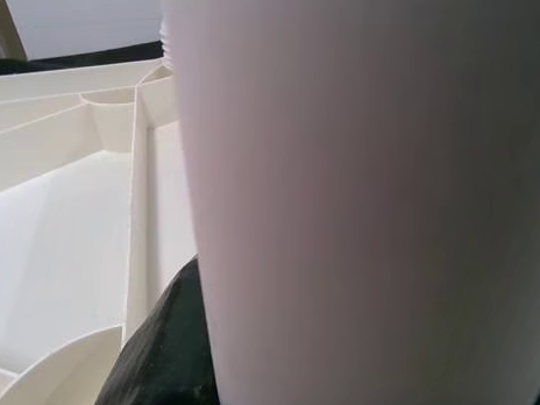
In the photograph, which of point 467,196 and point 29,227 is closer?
point 467,196

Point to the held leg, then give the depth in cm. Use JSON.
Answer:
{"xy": [410, 194], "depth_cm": 4.6}

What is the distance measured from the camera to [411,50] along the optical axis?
0.040 m

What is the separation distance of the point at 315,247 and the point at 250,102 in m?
0.017

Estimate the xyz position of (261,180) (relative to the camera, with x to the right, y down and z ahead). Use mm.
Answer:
(-1, -2, 50)

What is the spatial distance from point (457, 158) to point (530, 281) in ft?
0.065

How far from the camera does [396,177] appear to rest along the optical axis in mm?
45

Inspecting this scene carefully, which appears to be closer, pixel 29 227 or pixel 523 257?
pixel 523 257

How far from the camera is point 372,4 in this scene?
0.129 ft

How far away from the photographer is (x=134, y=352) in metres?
0.064

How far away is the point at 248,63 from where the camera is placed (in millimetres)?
45

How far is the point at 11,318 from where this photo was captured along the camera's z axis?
0.196 meters

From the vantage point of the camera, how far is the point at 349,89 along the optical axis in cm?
4.2

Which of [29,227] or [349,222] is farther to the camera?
[29,227]

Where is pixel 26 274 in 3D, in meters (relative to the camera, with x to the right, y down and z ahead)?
(-0.111, 0.033, 0.219)

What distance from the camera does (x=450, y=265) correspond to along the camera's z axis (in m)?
0.050
